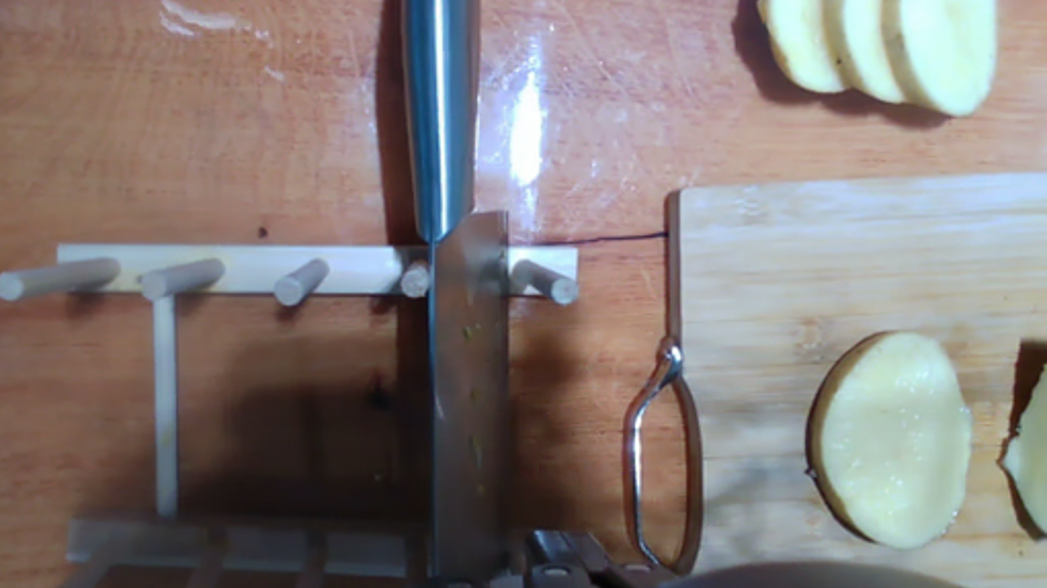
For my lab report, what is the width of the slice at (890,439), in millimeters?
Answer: 63
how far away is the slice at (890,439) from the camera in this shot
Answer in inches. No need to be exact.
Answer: 15
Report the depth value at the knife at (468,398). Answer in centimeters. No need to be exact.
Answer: 33
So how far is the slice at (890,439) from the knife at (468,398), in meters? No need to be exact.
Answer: 0.18
